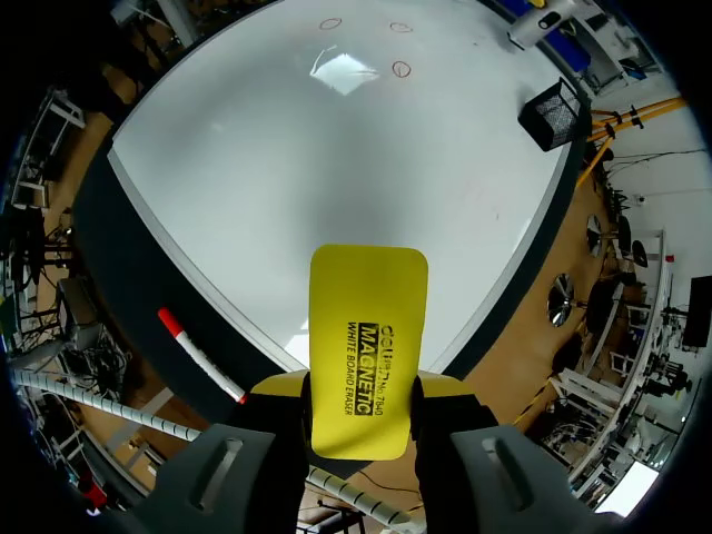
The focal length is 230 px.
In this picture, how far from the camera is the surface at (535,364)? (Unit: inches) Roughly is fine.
Depth: 48 inches.
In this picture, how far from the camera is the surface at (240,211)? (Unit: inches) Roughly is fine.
Depth: 8 inches.
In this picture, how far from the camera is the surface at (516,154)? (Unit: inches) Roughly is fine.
Depth: 10 inches.
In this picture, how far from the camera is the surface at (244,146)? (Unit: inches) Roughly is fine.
Depth: 8 inches.
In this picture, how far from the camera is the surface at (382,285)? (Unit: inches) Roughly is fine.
Depth: 3 inches.
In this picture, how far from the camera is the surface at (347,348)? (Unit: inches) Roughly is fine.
Depth: 3 inches.
